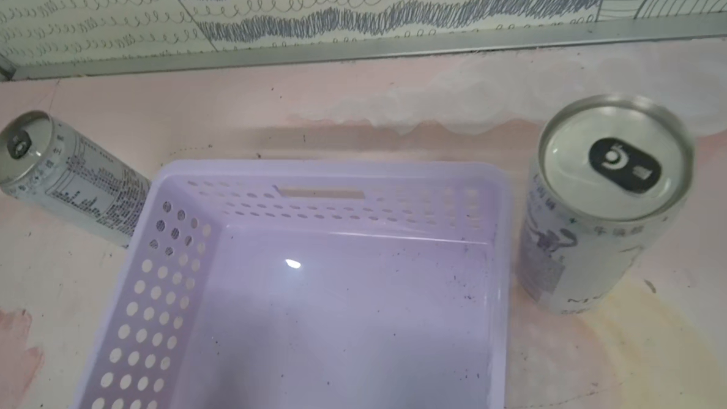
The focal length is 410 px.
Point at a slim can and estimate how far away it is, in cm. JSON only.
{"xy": [46, 164], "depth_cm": 26.2}
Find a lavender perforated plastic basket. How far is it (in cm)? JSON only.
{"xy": [307, 314], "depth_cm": 32.2}
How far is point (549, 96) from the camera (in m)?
0.337
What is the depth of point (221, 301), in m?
0.348
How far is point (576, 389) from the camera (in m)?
0.254
